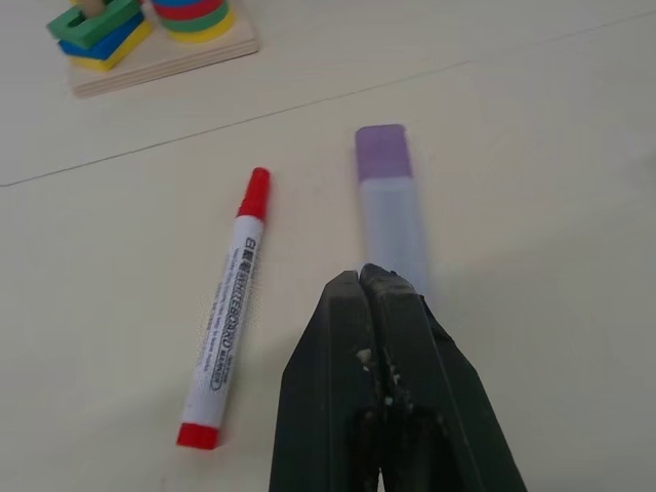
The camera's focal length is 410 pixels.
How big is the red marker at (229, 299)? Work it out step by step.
Real span: about 13.4 cm
Endpoints: (196, 448), (259, 168)
Apparent span = sqrt((259 - 196)^2 + (448 - 168)^2) = 287 px
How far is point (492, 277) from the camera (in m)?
0.190
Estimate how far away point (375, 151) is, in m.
0.208
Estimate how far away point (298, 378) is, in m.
0.065
